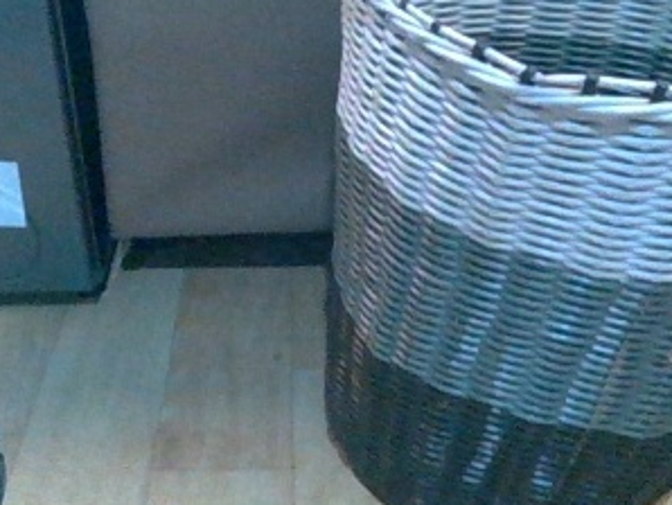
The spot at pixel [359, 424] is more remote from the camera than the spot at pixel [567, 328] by 12.3cm.
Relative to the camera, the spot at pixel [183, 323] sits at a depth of 98.7cm.
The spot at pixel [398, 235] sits 62.8cm from the camera.
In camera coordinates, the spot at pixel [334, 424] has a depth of 77.0cm.
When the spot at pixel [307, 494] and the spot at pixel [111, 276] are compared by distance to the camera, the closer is the spot at pixel [307, 494].
